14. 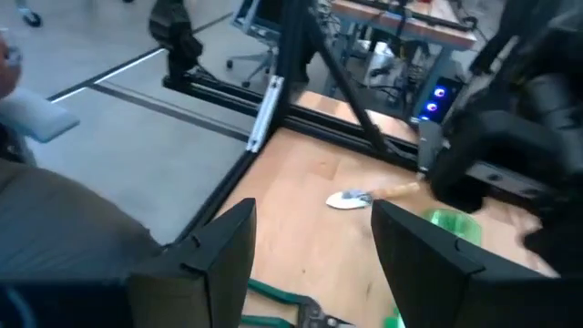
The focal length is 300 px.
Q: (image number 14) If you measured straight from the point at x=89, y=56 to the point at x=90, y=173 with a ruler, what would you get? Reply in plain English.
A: The Euclidean distance from the point at x=89, y=56 to the point at x=90, y=173 measures 4.7 ft.
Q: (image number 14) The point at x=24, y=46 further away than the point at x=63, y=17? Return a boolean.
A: False
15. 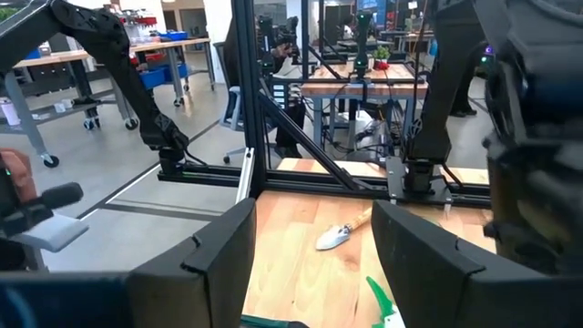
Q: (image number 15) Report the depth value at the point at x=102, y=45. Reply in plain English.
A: Along the camera's viewing axis, the point at x=102, y=45 is 1.9 ft out.
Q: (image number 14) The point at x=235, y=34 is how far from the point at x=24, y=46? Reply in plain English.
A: Straight-line distance, the point at x=24, y=46 to the point at x=235, y=34: 6.0 ft.
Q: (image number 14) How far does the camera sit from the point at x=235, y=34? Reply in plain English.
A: The distance between the lens and the point at x=235, y=34 is 10.7 ft.
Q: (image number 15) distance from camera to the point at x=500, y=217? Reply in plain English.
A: In camera coordinates, the point at x=500, y=217 has a depth of 0.8 ft.
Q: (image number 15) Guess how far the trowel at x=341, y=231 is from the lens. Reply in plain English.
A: The distance from the camera to the trowel at x=341, y=231 comes out to 1.8 ft.
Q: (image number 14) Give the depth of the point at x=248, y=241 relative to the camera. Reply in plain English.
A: The distance from the camera to the point at x=248, y=241 comes out to 0.3 ft.
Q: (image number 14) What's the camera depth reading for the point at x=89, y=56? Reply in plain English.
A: The point at x=89, y=56 has a depth from the camera of 7.9 ft.
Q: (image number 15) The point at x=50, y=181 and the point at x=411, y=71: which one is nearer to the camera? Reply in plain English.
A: The nearer to the camera, of the point at x=50, y=181 and the point at x=411, y=71, is the point at x=411, y=71.
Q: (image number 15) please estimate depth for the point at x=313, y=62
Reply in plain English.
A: The point at x=313, y=62 lies at roughly 8.1 ft from the camera.
